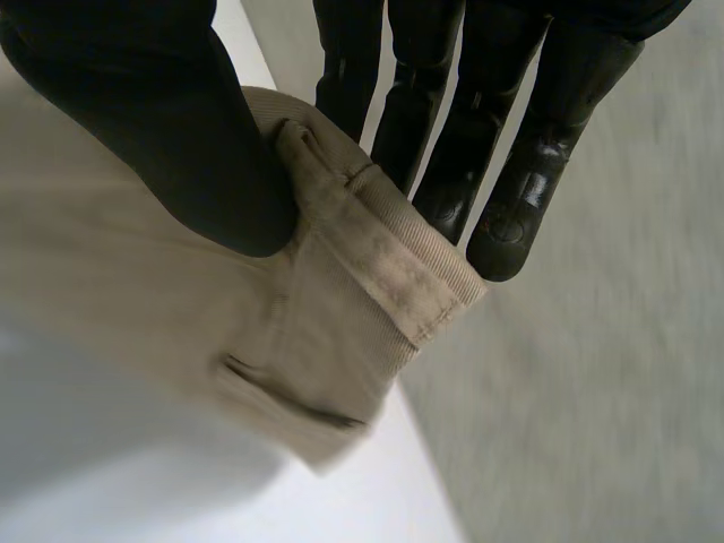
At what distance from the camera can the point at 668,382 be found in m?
0.47

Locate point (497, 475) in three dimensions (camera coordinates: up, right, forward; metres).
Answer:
(-0.251, 0.168, 0.535)

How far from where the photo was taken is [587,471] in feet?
1.64

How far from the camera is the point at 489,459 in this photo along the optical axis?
53.9cm

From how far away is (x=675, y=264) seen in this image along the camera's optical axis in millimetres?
474

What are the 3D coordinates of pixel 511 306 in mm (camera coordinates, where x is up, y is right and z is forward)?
(-46, 185, 536)

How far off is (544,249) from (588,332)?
0.346 feet

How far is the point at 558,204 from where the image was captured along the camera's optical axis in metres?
0.52

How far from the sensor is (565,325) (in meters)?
0.51

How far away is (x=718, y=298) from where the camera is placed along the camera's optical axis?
18.07 inches

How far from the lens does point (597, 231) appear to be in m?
0.50

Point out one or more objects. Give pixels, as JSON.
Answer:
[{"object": "waistband", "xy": [385, 266]}]

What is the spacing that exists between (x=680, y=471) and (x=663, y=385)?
9.0cm

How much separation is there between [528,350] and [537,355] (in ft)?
0.04

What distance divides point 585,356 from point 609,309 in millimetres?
60
